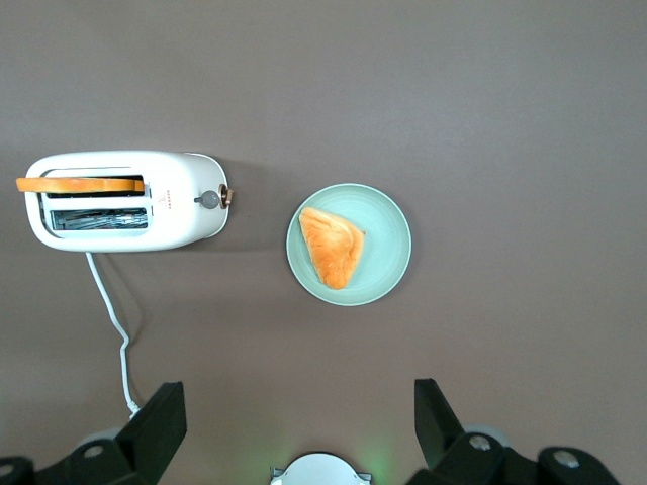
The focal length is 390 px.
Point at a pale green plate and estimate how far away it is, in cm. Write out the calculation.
Location: (360, 204)
Edge pixels: (305, 201), (391, 287)
Size in the image = √((391 − 305)² + (287 − 201)²) = 122 px
Real size ≈ 19.9 cm
Distance from the camera = focal length × real size ÷ size in the image = 390 × 19.9 ÷ 122 = 63.6 cm
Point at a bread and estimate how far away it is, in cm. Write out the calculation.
Location: (334, 241)
Edge pixels: (303, 236), (357, 263)
Size in the image = √((357 − 303)² + (263 − 236)²) = 60 px
Real size ≈ 9.7 cm
Distance from the camera = focal length × real size ÷ size in the image = 390 × 9.7 ÷ 60 = 63.0 cm
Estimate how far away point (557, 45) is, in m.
0.582
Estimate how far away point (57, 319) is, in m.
0.690
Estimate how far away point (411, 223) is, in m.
0.634
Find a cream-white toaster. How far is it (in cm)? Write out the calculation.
Location: (172, 204)
Edge pixels: (123, 150), (126, 250)
Size in the image = √((126 − 123)² + (250 − 150)²) = 100 px
Real size ≈ 12.7 cm
Distance from the camera = focal length × real size ÷ size in the image = 390 × 12.7 ÷ 100 = 49.5 cm
